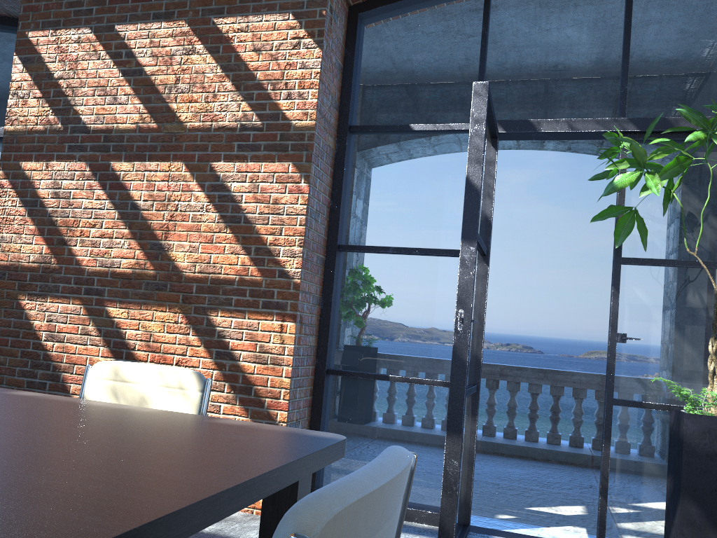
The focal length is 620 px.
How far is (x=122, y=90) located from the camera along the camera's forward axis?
4254 mm

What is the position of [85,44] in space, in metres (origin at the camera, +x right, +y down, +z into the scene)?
(-1.93, -1.76, 4.38)

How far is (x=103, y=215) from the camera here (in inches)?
165

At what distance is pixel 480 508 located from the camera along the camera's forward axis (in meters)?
4.29

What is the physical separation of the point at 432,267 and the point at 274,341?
1.12 m

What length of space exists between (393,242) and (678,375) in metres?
1.88

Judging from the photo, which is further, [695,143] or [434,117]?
[434,117]

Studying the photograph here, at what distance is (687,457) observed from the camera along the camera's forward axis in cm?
287

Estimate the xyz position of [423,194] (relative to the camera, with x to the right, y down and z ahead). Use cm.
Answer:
(43, -65, 408)

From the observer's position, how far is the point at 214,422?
1.83 metres

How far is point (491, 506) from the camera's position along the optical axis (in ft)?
14.4

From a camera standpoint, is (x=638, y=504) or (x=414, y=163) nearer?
(x=638, y=504)

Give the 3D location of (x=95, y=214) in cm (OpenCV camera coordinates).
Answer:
(-179, -54, 422)

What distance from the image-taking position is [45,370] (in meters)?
4.21

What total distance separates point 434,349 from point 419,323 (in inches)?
7.6

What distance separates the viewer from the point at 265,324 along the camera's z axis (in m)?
3.79

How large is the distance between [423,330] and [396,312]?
22 centimetres

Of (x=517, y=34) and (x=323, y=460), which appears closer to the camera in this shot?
(x=323, y=460)

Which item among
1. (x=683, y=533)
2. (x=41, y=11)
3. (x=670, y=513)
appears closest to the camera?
(x=683, y=533)

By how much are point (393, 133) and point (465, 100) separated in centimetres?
51

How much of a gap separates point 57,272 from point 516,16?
351cm

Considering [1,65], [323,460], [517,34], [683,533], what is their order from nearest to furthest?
[323,460], [683,533], [517,34], [1,65]

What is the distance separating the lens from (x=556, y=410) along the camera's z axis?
689 centimetres
